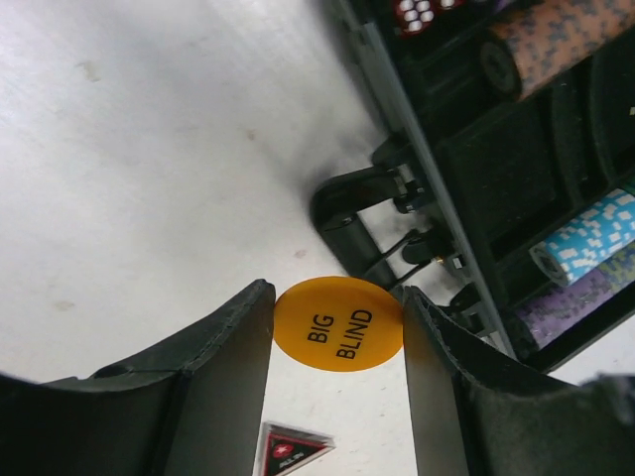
**How far from the camera would you say the point at column 290, row 416 is?**
Roughly 327mm.

**Tell me whether the point at column 357, row 239 is closer to the camera than the point at column 372, row 285.**
No.

**What's the distance from my viewpoint to the point at column 420, row 82?**
Roughly 184mm.

